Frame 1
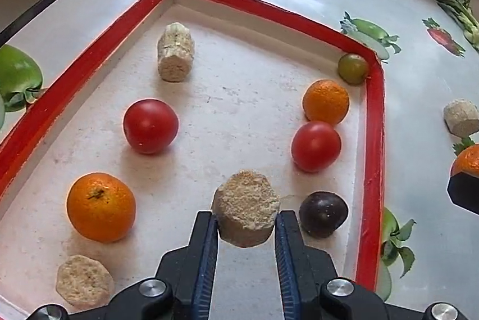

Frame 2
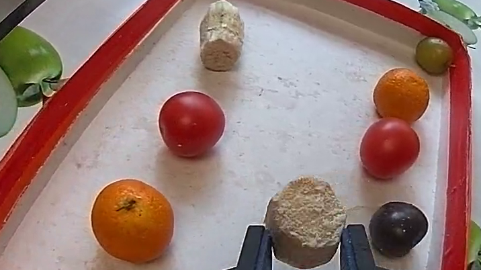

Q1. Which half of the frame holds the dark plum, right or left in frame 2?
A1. right

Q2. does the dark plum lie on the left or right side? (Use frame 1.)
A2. right

